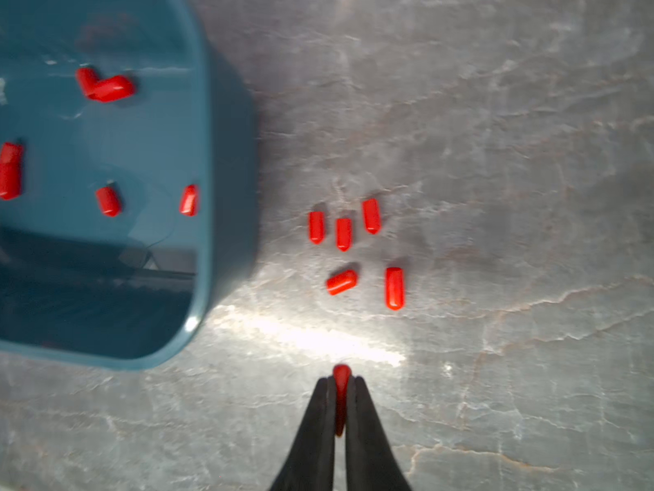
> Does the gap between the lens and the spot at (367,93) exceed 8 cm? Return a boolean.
true
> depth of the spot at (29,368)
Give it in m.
roughly 0.237 m
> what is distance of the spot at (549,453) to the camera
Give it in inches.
roughly 6.2 in
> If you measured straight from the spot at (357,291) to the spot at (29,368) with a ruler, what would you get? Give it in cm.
roughly 28.0 cm
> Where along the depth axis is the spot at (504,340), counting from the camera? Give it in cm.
roughly 15.4 cm
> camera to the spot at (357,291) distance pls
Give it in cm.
roughly 16.9 cm
